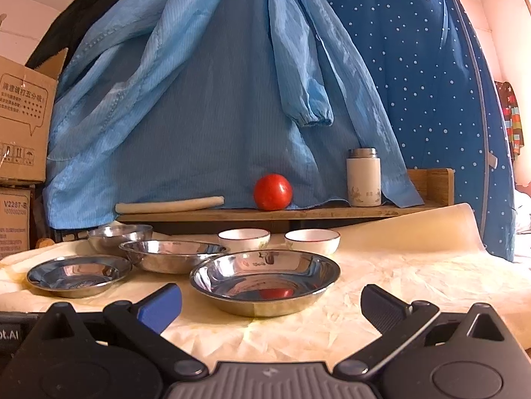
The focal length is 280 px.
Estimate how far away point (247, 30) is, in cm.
50.8
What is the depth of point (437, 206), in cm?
45.6
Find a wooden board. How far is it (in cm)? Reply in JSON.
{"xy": [434, 185], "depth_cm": 50.4}
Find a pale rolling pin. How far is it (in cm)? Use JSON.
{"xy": [197, 204], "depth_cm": 55.4}
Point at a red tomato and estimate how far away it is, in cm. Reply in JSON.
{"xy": [272, 193], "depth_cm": 49.8}
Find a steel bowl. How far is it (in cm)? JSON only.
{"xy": [272, 282], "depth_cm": 32.0}
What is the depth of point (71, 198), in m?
0.445
